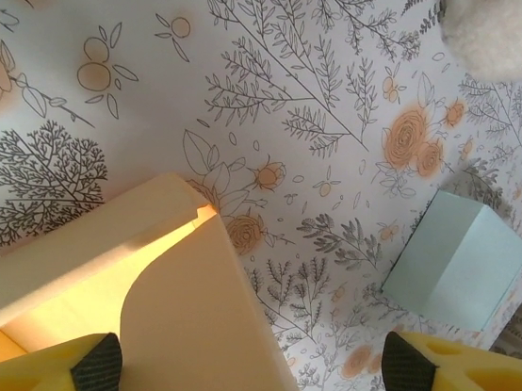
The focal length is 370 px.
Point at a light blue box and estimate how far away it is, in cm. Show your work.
Pixel: (461, 262)
Opposite edges: (428, 317), (491, 210)
Span in the image = sqrt((491 - 428)**2 + (317 - 210)**2) = 124 px
Actual span ~ 10.0 cm
Depth = focal length * actual span / span in the image = 370 * 10.0 / 124 = 29.8 cm
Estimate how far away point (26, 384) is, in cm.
7.0
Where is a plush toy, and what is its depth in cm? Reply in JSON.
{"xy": [492, 25], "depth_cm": 19.1}
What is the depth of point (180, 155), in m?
0.179
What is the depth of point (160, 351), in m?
0.092
